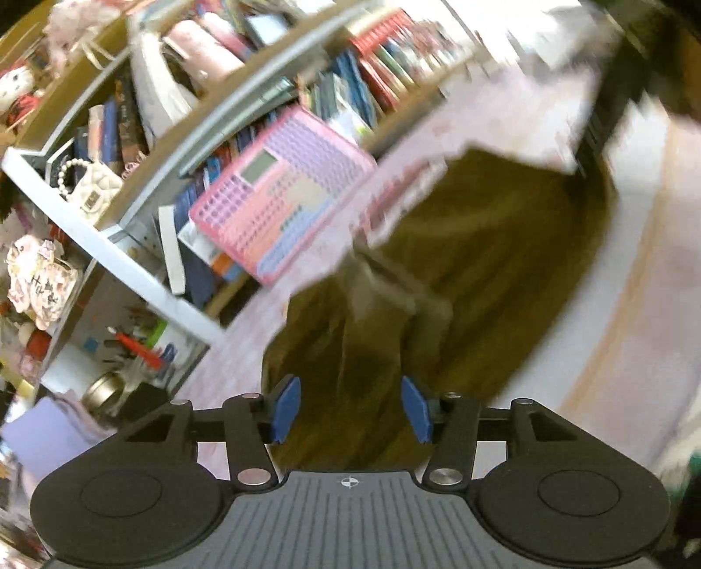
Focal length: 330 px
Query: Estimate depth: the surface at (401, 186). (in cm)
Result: 46.3 cm
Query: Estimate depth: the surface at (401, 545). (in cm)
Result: 4.1 cm
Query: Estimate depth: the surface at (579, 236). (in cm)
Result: 19.2 cm
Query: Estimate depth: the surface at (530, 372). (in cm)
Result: 17.6 cm
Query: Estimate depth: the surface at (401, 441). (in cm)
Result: 19.5 cm
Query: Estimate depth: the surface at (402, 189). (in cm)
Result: 45.1 cm
